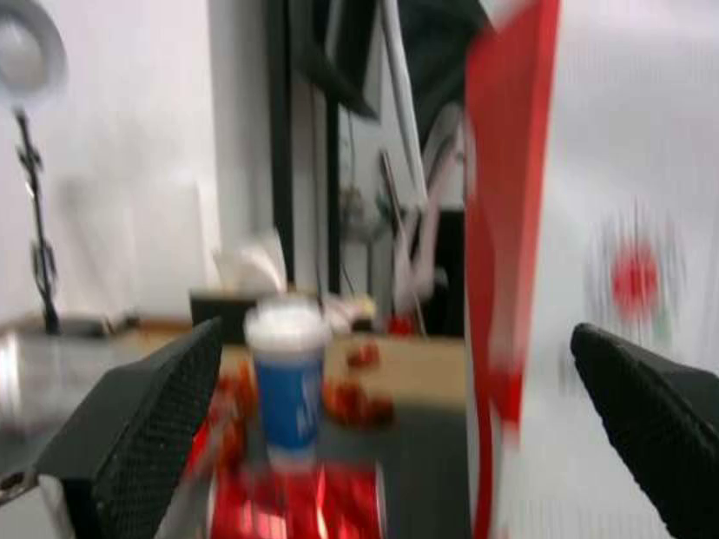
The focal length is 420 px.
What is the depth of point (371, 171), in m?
2.561
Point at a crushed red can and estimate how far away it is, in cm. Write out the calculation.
Location: (311, 523)
Edge pixels: (208, 520), (384, 527)
Apparent size = √((384 - 208)² + (527 - 520)²) = 176 px
Real size ≈ 13.7 cm
Depth = focal length · real size / apparent size = 420 · 13.7 / 176 = 32.7 cm
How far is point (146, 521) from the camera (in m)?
0.084
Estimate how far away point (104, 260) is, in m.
0.934
